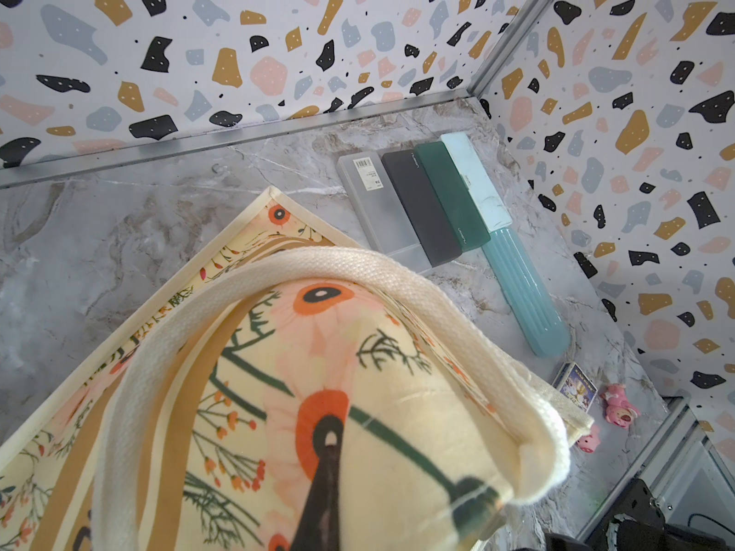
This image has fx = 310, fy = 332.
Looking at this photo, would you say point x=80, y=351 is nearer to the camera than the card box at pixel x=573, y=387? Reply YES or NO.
YES.
